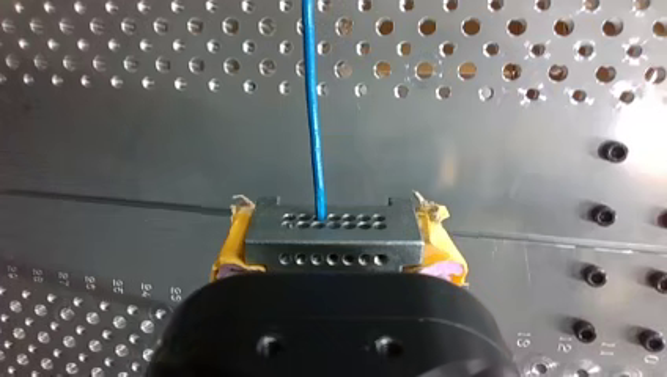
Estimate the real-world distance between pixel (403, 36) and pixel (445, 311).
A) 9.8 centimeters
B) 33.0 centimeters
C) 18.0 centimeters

C) 18.0 centimeters

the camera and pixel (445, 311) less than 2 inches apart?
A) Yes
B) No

B) No

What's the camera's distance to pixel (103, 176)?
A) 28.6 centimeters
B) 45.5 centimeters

A) 28.6 centimeters

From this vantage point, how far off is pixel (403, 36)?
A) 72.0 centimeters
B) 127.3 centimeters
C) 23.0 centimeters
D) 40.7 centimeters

C) 23.0 centimeters

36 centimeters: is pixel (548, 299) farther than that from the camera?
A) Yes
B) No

B) No

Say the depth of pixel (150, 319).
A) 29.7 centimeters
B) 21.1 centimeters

A) 29.7 centimeters

